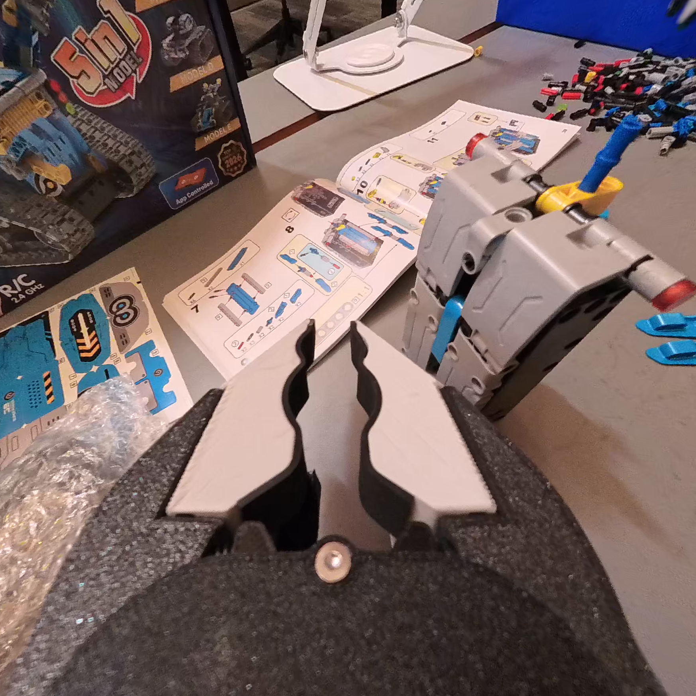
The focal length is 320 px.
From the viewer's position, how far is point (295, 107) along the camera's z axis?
0.39 metres

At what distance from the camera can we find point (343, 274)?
0.22 m

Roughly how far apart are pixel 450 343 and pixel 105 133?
0.28 m

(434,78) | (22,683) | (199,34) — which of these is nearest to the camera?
(22,683)

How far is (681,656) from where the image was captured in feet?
0.40

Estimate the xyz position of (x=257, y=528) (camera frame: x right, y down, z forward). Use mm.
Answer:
(-17, 34, 58)

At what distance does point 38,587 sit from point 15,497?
0.04 metres

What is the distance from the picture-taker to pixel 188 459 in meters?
0.07

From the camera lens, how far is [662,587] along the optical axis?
0.432 feet

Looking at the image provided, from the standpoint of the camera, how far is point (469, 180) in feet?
0.33

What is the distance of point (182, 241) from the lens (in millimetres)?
275

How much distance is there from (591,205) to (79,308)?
317 mm

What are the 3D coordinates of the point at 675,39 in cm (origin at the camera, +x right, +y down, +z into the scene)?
(34.1, -32.1, 35.4)

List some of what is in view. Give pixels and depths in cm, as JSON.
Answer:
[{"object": "grey block assembly", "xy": [526, 287], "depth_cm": 8.7}, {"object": "yellow connector", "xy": [575, 192], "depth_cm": 9.3}, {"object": "white stand", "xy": [369, 64], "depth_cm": 40.6}, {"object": "sticker sheet", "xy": [39, 378], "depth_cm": 21.2}, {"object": "blue rod", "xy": [612, 147], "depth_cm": 8.4}, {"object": "toy box", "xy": [80, 118], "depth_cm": 21.1}]

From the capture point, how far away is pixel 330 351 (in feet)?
0.67

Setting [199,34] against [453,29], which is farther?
[453,29]

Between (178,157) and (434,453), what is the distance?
0.31 metres

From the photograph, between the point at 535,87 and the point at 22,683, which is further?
the point at 535,87
